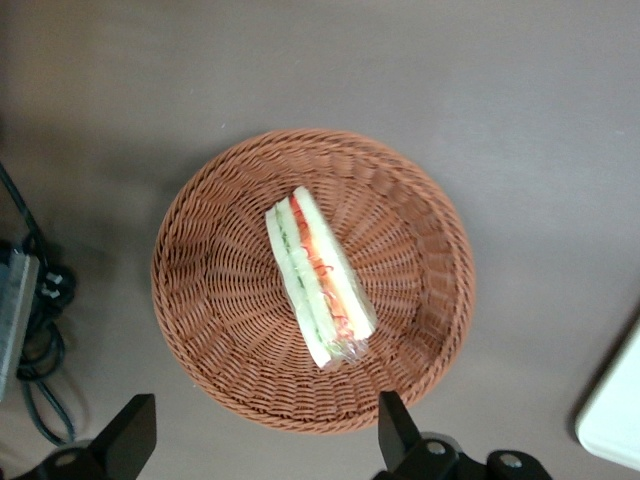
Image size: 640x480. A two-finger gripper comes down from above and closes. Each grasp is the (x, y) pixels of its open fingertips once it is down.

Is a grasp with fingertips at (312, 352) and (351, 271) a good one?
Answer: No

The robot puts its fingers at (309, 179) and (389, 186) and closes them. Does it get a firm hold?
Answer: No

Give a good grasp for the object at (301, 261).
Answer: [[287, 330], [376, 295]]

